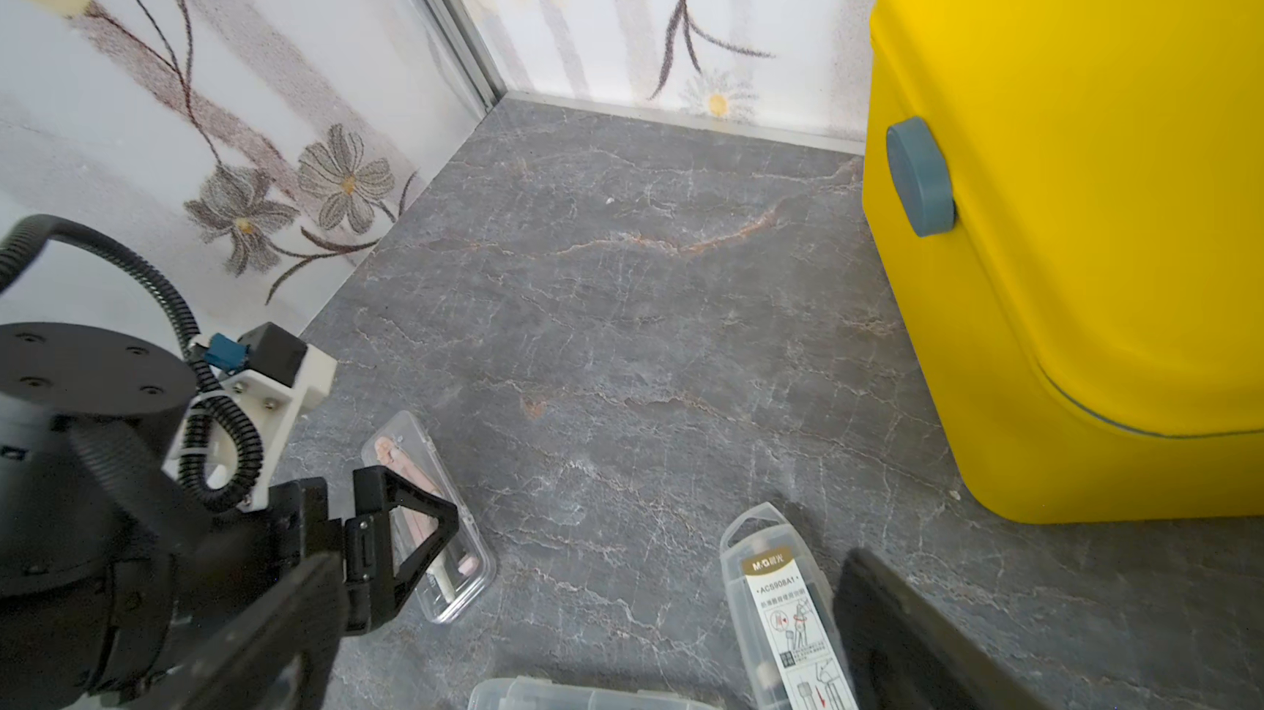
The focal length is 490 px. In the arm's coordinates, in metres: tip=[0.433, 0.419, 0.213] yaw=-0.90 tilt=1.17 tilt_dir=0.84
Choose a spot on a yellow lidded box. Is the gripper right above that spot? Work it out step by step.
Yellow lidded box: pixel (1086, 219)
Where the gripper would land: (731, 673)
Offset right in the picture ~ 0.139 m
Offset up in the picture ~ 0.089 m
Picture right, in the arm's axes = (cos(yaw), sin(yaw)) = (cos(-0.90), sin(-0.90)) = (0.622, -0.783)
Picture up, in the arm's axes = (-sin(yaw), cos(yaw)) = (0.783, 0.622)
Move = offset right * picture right + offset up * picture up = 0.139 * (0.622, -0.783) + 0.089 * (0.783, 0.622) = (0.156, -0.053) m
Goal = tip + move = (0.433, 0.419) + (0.156, -0.053) = (0.589, 0.366) m
Distance to move = sqrt(0.156**2 + (-0.053)**2) = 0.165 m
Lined up (within 0.02 m)? 0.165 >= 0.02, so no
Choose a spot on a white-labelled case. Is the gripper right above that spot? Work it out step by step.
White-labelled case: pixel (789, 623)
Where the gripper would land: (731, 673)
Offset right in the picture ~ 0.032 m
Offset up in the picture ~ 0.015 m
Picture right, in the arm's axes = (cos(yaw), sin(yaw)) = (cos(-0.90), sin(-0.90)) = (0.622, -0.783)
Picture up, in the arm's axes = (-sin(yaw), cos(yaw)) = (0.783, 0.622)
Move = offset right * picture right + offset up * picture up = 0.032 * (0.622, -0.783) + 0.015 * (0.783, 0.622) = (0.032, -0.016) m
Goal = tip + move = (0.433, 0.419) + (0.032, -0.016) = (0.465, 0.403) m
Distance to move = sqrt(0.032**2 + (-0.016)**2) = 0.036 m
Lined up (within 0.02 m)? 0.036 >= 0.02, so no
